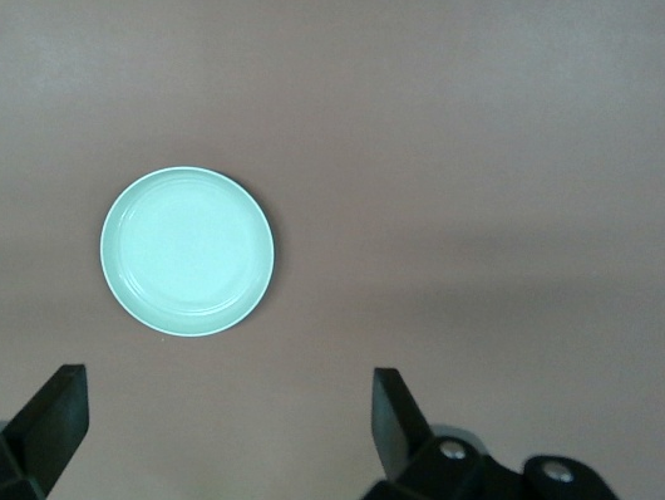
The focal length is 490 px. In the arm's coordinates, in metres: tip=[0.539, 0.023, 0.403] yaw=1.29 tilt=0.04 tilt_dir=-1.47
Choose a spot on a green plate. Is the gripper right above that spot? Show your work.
Green plate: pixel (186, 251)
Going straight down, the gripper lands at: (267, 207)
Offset right in the picture: about -0.097 m
Offset up in the picture: about -0.053 m
Picture right, in the arm's axes = (cos(yaw), sin(yaw)) = (cos(1.29), sin(1.29)) = (0.277, 0.961)
Picture up, in the arm's axes = (-sin(yaw), cos(yaw)) = (-0.961, 0.277)
Move = offset right * picture right + offset up * picture up = -0.097 * (0.277, 0.961) + (-0.053) * (-0.961, 0.277) = (0.024, -0.108) m
Target = tip + move = (0.539, 0.023) + (0.024, -0.108) = (0.563, -0.085) m
Distance to move = sqrt(0.024^2 + (-0.108)^2) = 0.111 m
Lined up (within 0.02 m)? 0.111 >= 0.02, so no
